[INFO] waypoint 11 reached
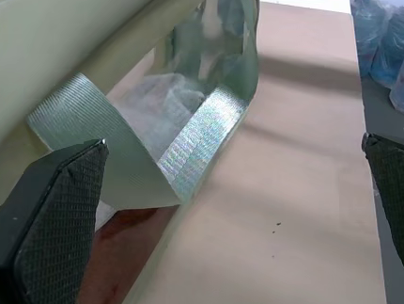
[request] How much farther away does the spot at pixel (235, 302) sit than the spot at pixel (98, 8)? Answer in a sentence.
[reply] Depth difference is 9.8 cm.
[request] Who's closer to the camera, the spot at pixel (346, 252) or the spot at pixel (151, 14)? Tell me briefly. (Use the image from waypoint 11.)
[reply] Going with the spot at pixel (151, 14).
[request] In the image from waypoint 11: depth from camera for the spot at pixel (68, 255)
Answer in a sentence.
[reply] The spot at pixel (68, 255) sits about 7.5 cm away.
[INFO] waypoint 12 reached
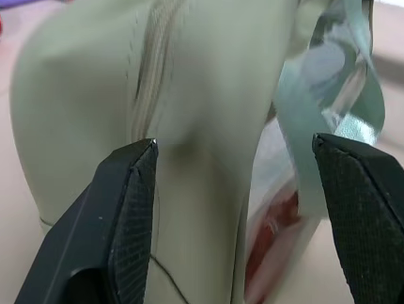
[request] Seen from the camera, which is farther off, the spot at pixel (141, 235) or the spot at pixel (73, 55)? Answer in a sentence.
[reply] The more distant is the spot at pixel (73, 55).
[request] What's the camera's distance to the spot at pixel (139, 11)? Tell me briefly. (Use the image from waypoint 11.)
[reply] Roughly 12.5 cm from the viewpoint.
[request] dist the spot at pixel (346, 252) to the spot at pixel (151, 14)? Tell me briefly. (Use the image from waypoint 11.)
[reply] Roughly 19.3 cm.
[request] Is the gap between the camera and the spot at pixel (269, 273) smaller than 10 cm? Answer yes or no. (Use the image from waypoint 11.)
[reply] no
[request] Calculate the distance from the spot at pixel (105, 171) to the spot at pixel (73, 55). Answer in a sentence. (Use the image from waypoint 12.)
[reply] It's about 5.1 cm.
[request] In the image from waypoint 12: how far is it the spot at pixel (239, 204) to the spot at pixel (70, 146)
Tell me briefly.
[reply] About 6.2 cm.
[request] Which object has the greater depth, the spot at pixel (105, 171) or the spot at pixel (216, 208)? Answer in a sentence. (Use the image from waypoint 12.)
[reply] The spot at pixel (216, 208) is deeper.
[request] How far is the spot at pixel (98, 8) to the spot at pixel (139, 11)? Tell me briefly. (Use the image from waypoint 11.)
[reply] Best guess: 1.6 cm.
